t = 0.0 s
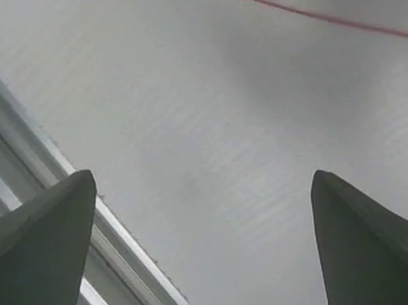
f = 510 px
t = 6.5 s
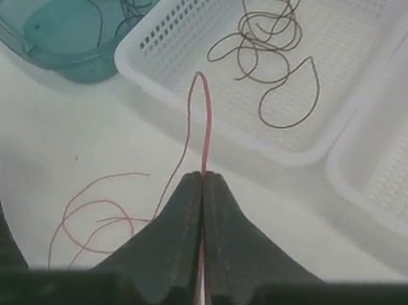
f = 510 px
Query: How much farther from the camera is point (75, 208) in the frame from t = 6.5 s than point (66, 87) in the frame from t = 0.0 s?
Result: 34.2cm
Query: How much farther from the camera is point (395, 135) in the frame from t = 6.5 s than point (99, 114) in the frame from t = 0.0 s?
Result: 36.4cm
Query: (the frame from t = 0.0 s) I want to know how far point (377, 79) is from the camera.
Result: 22.0cm
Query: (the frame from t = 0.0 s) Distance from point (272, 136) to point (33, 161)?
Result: 12.9cm
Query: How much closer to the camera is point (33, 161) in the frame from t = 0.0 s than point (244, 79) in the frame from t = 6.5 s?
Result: 40.4cm
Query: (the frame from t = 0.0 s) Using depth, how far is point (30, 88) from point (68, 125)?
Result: 2.7cm
